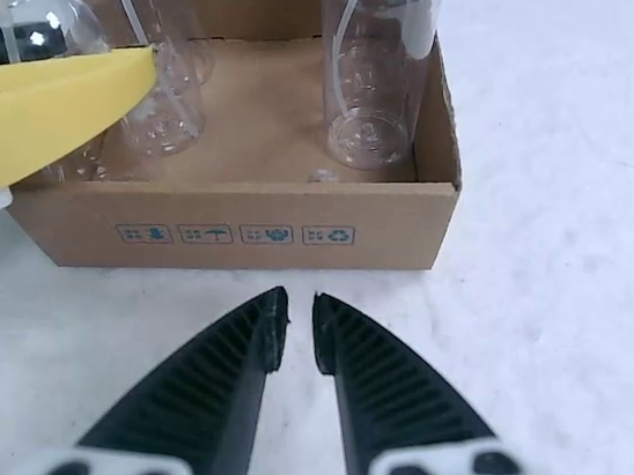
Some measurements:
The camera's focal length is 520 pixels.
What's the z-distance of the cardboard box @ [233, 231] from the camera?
Around 19.2 centimetres.
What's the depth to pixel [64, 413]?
Close to 18.6 centimetres.
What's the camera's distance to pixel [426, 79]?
Roughly 22.1 centimetres from the viewpoint.
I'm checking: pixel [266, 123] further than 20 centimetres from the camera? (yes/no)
Yes.
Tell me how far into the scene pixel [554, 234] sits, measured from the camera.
It's about 23.1 centimetres away.
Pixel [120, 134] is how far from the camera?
25.1 centimetres or so.
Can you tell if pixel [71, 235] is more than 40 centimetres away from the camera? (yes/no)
No.
